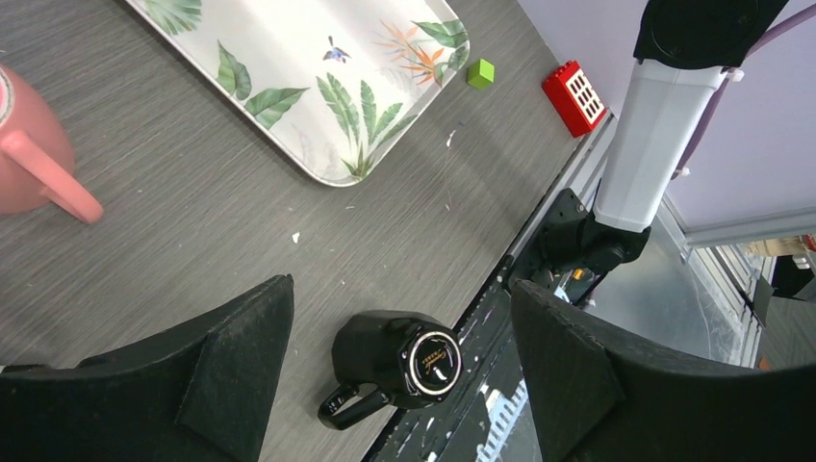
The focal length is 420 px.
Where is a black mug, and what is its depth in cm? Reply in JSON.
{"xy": [395, 350], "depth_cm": 31.3}
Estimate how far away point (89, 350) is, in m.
0.299
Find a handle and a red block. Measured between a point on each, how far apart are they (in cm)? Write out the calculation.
Handle: pixel (66, 192), depth ≈ 25.5 cm
Red block: pixel (568, 89), depth ≈ 60.6 cm
Difference in the image plane ≈ 48.4 cm
Depth difference = 60.6 - 25.5 = 35.1 cm
Total distance = sqrt(difference in the image plane^2 + depth difference^2) = sqrt(48.4^2 + 35.1^2) = 59.8 cm
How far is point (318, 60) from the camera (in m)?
0.430
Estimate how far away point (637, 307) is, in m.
0.652
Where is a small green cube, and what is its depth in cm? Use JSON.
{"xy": [480, 71], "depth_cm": 52.7}
